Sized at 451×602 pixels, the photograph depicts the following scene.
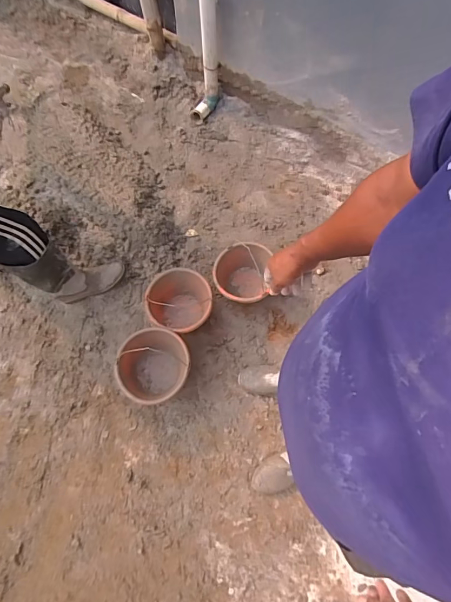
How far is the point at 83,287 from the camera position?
1558 millimetres

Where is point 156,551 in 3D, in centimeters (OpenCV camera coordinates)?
(-21.4, 78.6, 130.6)

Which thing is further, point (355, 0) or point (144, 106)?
point (144, 106)

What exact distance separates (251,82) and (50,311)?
133.6 centimetres

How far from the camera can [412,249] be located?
0.779 feet

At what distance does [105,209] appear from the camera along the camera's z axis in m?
1.64

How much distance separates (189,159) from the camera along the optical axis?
1884 mm

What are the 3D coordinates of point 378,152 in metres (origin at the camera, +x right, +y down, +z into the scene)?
(0.647, -0.630, 1.545)

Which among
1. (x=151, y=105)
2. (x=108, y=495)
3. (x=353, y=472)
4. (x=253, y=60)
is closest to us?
(x=353, y=472)

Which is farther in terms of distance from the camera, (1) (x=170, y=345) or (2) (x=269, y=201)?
(2) (x=269, y=201)

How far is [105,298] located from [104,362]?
272 millimetres

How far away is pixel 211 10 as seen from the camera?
1426 millimetres

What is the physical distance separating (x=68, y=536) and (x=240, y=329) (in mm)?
884

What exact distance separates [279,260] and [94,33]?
2.23m

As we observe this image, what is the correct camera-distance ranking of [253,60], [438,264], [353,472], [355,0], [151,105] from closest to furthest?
[438,264], [353,472], [355,0], [253,60], [151,105]

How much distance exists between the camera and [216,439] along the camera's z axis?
4.572 feet

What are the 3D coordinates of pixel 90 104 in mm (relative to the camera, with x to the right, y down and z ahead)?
(-745, -1095, 2089)

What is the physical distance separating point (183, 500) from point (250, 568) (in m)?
0.29

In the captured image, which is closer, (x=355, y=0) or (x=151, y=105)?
(x=355, y=0)

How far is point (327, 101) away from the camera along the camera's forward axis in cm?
151.4

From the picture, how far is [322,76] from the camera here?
4.627 feet

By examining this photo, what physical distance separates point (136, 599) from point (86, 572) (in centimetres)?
17.8

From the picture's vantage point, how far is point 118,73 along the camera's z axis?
206.4 centimetres
